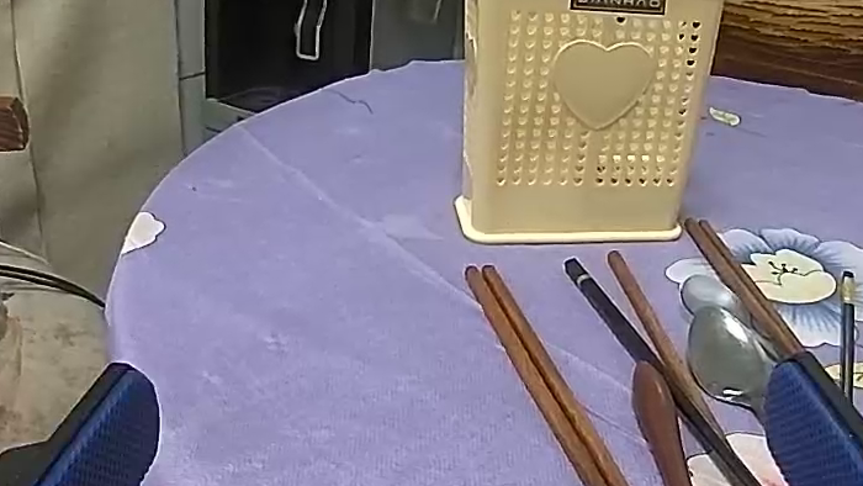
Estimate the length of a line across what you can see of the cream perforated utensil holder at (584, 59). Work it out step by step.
Actual span ≈ 13.5 cm
Edge pixels: (465, 98), (701, 106)
Apparent span = √((701 - 465)² + (106 - 98)²) = 236 px
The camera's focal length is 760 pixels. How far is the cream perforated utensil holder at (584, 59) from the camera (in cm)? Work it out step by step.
Distance = focal length × actual span / apparent span = 760 × 13.5 / 236 = 43.5 cm
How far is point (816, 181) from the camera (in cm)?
54.3
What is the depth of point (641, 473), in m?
0.254
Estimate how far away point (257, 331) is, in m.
0.329
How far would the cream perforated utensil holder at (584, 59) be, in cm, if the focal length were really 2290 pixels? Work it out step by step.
Distance = focal length × actual span / apparent span = 2290 × 13.5 / 236 = 131.0 cm
